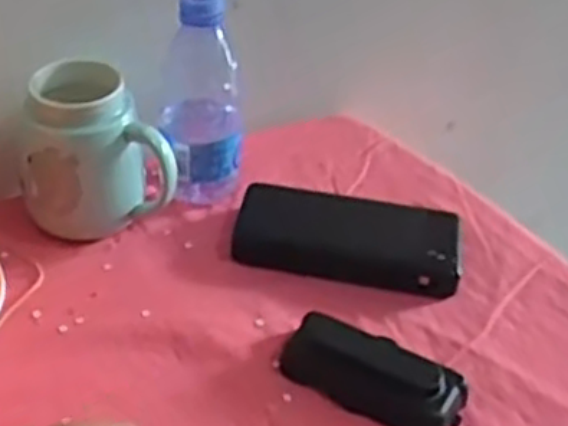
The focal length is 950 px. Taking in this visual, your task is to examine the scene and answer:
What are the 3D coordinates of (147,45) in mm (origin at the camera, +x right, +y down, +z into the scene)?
(-102, -125, 701)

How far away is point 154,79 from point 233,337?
0.21m

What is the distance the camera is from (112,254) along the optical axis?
67.3 centimetres

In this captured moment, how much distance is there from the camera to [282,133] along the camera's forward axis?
81.1 centimetres

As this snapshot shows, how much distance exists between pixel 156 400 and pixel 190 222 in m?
0.17

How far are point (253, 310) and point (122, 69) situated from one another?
0.21 meters

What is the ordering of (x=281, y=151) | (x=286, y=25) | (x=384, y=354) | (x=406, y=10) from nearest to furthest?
(x=384, y=354) < (x=281, y=151) < (x=286, y=25) < (x=406, y=10)

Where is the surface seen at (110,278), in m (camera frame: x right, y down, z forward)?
(-0.121, 0.046, 0.652)

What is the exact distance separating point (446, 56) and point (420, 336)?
0.54 metres

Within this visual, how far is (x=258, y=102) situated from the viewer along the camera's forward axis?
0.94 meters

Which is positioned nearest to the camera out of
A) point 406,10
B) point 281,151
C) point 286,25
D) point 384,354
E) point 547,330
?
point 384,354

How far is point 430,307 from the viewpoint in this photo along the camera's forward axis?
665 mm

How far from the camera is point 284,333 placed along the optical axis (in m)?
0.62

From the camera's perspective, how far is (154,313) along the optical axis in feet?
2.07

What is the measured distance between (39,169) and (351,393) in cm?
26.2

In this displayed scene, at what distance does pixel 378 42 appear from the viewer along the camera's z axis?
1.08 metres

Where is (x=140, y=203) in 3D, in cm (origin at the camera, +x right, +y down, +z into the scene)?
(-10.7, -0.7, 70.2)

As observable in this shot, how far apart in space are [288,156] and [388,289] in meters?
0.17

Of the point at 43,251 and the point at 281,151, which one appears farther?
the point at 281,151

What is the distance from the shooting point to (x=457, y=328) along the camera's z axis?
649mm

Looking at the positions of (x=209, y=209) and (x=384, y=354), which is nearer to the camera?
(x=384, y=354)

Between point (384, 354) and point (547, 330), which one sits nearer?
point (384, 354)

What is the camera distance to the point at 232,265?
0.68 metres
